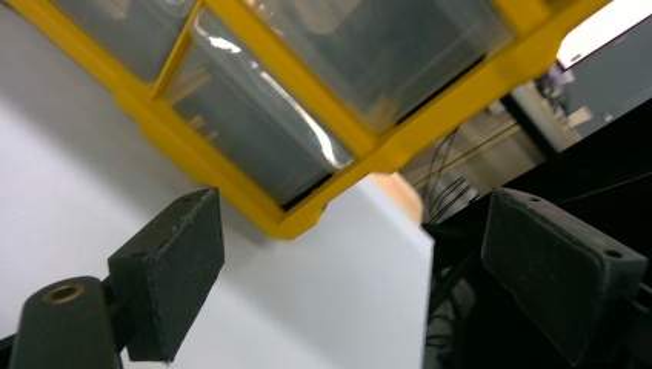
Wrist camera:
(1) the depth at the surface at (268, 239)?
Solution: Approx. 258 mm
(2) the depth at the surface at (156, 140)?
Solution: Approx. 227 mm
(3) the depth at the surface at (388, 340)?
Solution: Approx. 286 mm
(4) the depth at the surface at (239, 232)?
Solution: Approx. 243 mm
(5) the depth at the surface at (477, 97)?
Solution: Approx. 154 mm
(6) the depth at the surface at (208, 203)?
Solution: Approx. 90 mm
